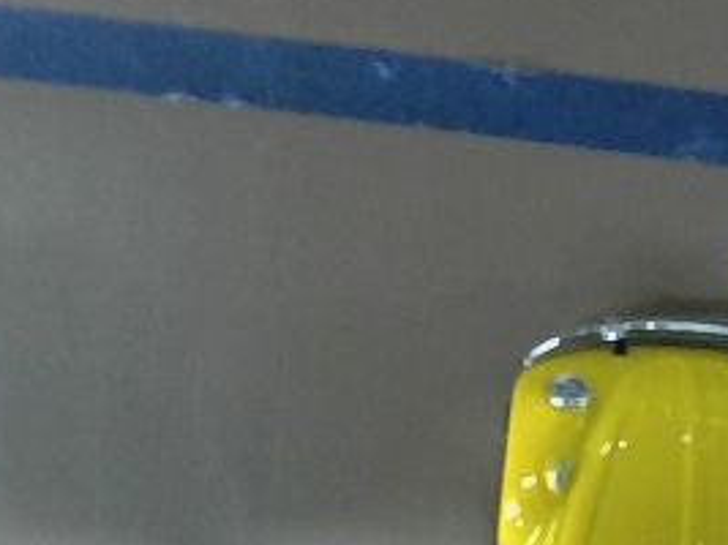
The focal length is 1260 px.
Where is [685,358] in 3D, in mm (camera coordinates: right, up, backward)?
(42, -11, -164)

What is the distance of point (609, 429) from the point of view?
15.9 cm

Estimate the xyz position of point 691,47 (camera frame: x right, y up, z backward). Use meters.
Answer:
(0.045, 0.031, -0.172)

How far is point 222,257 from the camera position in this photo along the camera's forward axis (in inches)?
7.23

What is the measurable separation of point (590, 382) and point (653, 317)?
0.067 ft

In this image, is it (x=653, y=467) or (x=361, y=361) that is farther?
(x=361, y=361)

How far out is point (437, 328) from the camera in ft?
0.597

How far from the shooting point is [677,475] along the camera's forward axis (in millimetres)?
155

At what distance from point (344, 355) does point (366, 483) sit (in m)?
0.020

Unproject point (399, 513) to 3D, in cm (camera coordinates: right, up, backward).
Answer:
(0.5, -3.6, -18.7)

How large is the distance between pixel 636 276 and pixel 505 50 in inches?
1.45

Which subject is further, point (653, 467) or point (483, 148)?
point (483, 148)

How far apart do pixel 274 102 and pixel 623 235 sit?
0.053 meters

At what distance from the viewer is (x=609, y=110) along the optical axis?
0.573 feet

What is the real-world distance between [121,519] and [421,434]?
4.7cm

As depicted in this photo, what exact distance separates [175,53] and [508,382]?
0.218 feet

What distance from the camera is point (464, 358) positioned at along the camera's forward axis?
0.182m

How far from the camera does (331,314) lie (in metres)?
0.183

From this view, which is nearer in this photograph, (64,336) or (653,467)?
(653,467)

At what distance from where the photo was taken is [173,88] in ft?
0.592

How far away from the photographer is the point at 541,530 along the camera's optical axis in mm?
160
